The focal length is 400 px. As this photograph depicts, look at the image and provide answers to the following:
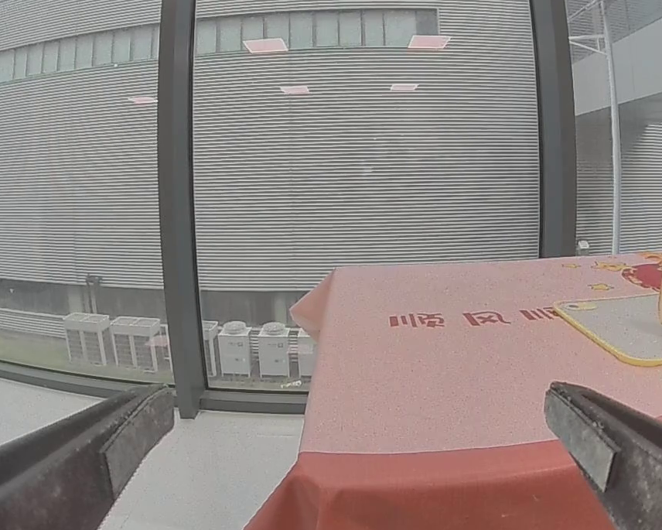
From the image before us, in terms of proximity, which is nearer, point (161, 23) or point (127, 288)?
point (161, 23)

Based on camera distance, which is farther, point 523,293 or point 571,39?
point 571,39

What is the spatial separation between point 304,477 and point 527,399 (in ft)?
0.589

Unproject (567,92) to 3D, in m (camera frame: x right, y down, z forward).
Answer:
(0.877, -0.610, 1.251)

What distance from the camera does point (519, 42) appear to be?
53.27 inches

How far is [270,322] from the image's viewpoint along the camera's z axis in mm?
1632

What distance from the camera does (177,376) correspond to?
153.7 centimetres

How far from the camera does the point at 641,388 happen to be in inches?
11.01

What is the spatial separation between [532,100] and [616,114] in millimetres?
387

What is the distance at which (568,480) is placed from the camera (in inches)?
8.46

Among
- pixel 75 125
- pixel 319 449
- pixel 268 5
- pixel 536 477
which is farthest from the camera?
pixel 75 125

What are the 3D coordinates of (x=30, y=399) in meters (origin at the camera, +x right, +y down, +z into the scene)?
(-1.381, 0.669, 1.612)

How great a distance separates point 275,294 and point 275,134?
2.066 feet

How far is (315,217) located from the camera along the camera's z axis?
1.543m

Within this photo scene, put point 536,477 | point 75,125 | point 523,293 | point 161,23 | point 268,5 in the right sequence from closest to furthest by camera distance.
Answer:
point 536,477, point 523,293, point 161,23, point 268,5, point 75,125

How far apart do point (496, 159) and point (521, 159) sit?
0.108 metres

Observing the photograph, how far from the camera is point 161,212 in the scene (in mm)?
1423

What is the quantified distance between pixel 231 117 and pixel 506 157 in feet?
3.606

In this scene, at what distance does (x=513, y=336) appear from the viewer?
41.9cm

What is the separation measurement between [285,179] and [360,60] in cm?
54.8

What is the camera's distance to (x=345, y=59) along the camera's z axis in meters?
1.415

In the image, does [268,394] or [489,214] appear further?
[268,394]

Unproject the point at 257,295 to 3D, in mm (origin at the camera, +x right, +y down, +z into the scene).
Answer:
(-291, 125, 1612)
